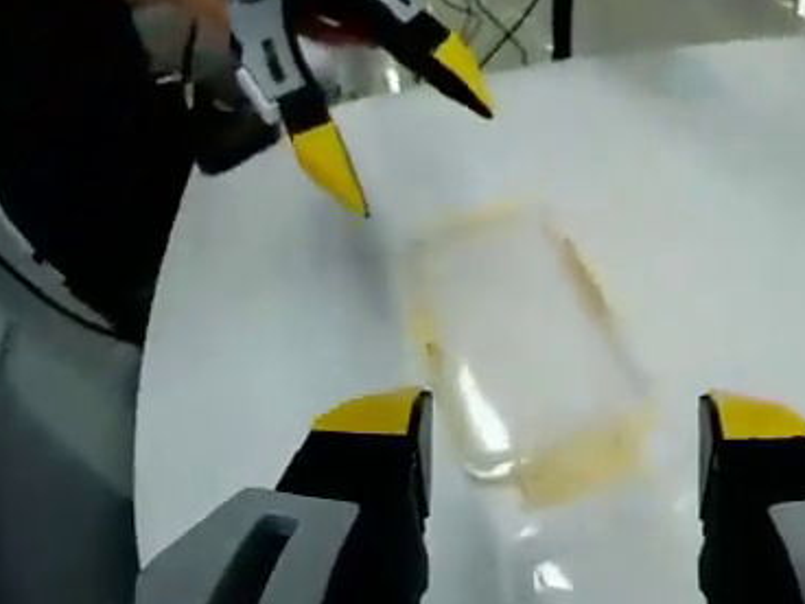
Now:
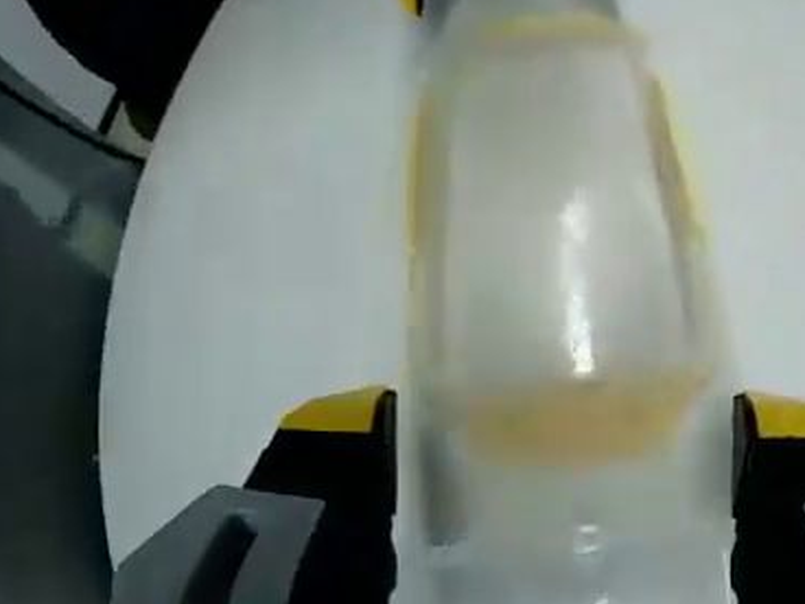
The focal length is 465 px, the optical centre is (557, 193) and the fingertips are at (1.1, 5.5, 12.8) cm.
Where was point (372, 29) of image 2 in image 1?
[322, 228]
